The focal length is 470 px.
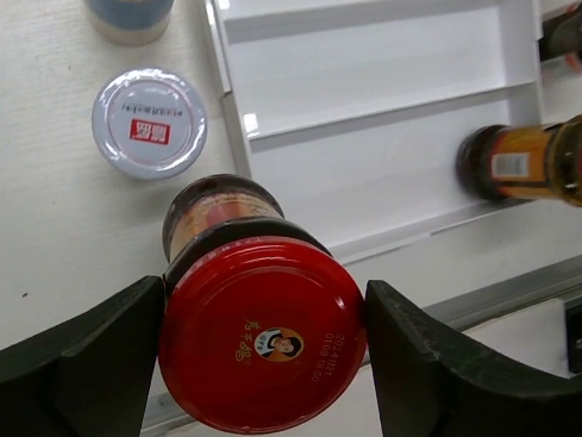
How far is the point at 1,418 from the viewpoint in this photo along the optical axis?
0.062 meters

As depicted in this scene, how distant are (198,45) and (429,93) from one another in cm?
19.9

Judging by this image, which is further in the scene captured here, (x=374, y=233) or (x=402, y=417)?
(x=374, y=233)

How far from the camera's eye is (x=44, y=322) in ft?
1.085

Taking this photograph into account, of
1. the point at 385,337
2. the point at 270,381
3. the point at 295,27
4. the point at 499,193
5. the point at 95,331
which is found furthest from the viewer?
the point at 499,193

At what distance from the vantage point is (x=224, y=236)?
0.146 m

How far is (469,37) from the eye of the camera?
41.8cm

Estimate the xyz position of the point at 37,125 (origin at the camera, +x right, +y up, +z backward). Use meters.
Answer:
(-0.175, 0.064, -0.319)

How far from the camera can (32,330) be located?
32.9 centimetres

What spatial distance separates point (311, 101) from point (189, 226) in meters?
0.219

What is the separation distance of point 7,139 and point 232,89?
0.157 metres

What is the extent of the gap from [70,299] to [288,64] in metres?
0.241

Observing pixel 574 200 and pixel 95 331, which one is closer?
pixel 95 331

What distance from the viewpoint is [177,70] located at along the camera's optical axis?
1.135ft

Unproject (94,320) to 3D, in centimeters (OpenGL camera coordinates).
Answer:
(-4.4, -2.3, -10.2)

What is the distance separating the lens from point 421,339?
9.3 cm

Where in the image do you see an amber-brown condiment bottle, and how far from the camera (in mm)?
(252, 356), 139 mm

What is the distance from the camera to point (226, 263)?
0.432ft
